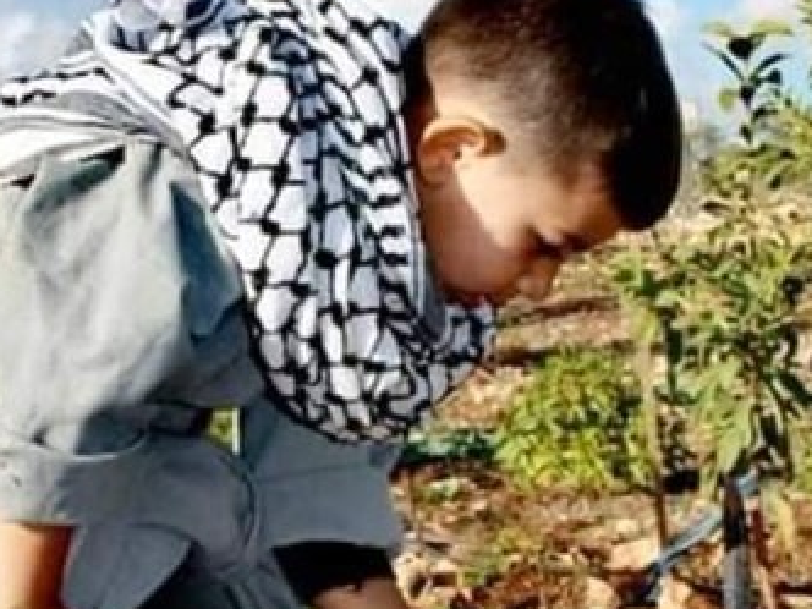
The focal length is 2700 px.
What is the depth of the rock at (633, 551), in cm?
575.4
